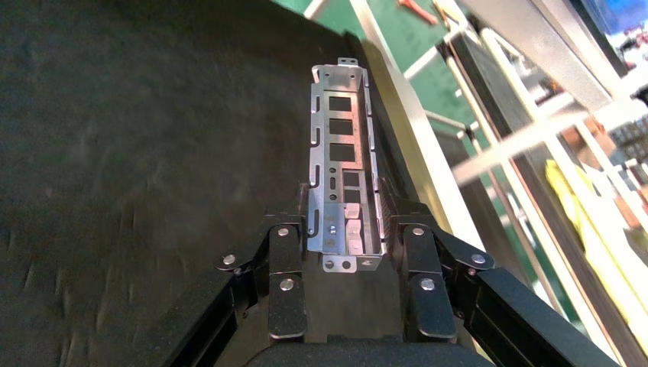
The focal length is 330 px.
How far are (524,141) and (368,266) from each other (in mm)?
526

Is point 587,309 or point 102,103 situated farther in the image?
point 587,309

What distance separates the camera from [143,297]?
0.477 feet

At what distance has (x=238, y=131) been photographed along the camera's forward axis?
0.217 metres

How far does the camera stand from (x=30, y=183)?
133mm

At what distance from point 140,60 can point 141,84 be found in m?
0.016

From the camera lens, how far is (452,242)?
4.57 inches

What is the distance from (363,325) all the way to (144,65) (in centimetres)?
21.4

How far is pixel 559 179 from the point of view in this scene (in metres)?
0.802

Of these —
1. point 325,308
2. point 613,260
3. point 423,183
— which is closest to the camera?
point 325,308

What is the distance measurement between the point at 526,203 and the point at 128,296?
0.858 metres

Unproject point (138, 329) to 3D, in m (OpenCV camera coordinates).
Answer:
(-0.079, 0.060, 0.140)

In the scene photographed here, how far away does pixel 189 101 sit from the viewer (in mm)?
200

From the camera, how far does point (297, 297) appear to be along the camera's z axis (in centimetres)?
9.2

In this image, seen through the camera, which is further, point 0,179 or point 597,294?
point 597,294

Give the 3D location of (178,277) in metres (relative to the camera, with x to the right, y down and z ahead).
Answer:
(-0.070, 0.043, 0.158)

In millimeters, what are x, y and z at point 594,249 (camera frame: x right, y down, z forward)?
(593, 137, 724)

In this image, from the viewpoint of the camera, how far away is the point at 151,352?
0.075 metres

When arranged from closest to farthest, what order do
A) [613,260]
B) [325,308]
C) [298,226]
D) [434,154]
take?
[298,226] < [325,308] < [434,154] < [613,260]

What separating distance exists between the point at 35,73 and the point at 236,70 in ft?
0.380

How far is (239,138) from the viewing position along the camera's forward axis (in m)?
0.216

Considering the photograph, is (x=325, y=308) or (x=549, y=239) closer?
(x=325, y=308)

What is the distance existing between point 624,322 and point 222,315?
912 mm
